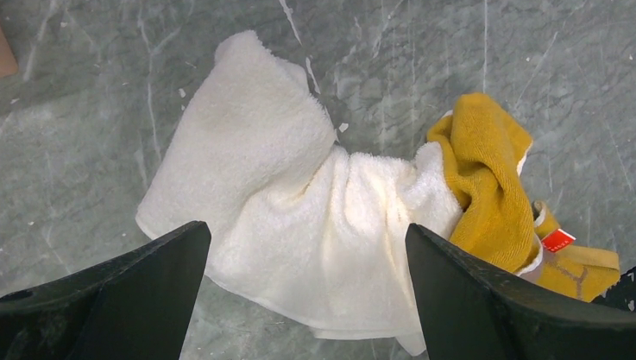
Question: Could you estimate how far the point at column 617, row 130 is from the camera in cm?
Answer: The point at column 617, row 130 sits about 38.8 cm away.

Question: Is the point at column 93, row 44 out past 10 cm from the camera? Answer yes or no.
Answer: Yes.

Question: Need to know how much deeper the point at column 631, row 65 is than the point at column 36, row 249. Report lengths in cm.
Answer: 13.6 cm farther.

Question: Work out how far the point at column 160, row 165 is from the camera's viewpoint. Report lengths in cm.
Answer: Close to 27.7 cm.

